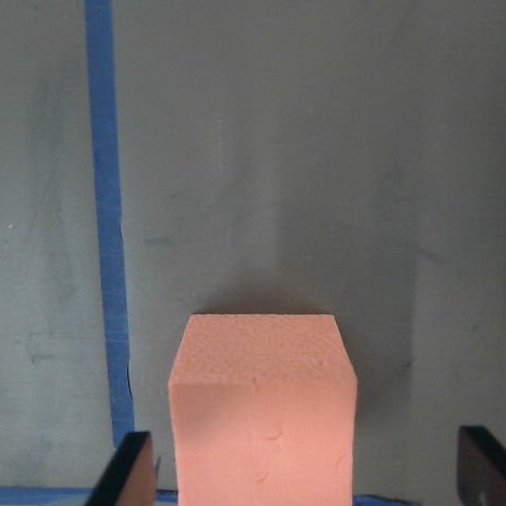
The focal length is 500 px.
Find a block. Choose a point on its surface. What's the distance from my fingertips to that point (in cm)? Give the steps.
Where the fingertips would meet: at (302, 440), depth ≈ 16.0 cm
Block: at (264, 415), depth ≈ 15.3 cm
Forward = object depth - fingertip depth = 15.3 - 16.0 = -0.7 cm
Right of the fingertips ≈ -1.2 cm
Down from the fingertips ≈ -1.0 cm
Total distance = √(forward² + right² + down²) = √((-0.7)² + (-1.2)² + (-1.0)²) = 1.7 cm
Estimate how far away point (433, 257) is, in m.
0.20
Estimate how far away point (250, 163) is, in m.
0.19
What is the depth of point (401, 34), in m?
0.18
